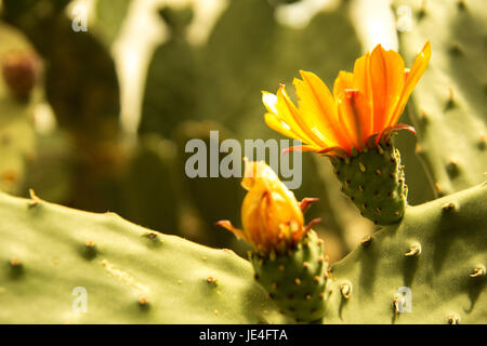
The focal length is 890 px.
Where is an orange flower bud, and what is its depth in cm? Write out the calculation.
Pixel: (268, 211)
Opposite edges: (253, 162), (280, 251)
Apparent span = sqrt((280 - 253)**2 + (251 - 162)**2) = 93 px
Actual span ~ 3.8 cm
Depth = focal length * actual span / apparent span = 890 * 3.8 / 93 = 36.4 cm
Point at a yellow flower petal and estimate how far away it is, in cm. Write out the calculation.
Pixel: (385, 84)
Opposite edges: (380, 131), (387, 51)
Apparent span = sqrt((387 - 380)**2 + (131 - 51)**2) = 80 px
Actual span ~ 3.6 cm
Depth = focal length * actual span / apparent span = 890 * 3.6 / 80 = 40.0 cm
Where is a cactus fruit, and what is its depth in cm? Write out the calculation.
Pixel: (295, 278)
Opposite edges: (285, 252), (313, 321)
Apparent span = sqrt((313 - 285)**2 + (321 - 252)**2) = 74 px
Actual span ~ 3.2 cm
Depth = focal length * actual span / apparent span = 890 * 3.2 / 74 = 38.5 cm
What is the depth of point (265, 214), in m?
0.369
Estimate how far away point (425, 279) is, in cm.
41.7
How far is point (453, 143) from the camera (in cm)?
49.1
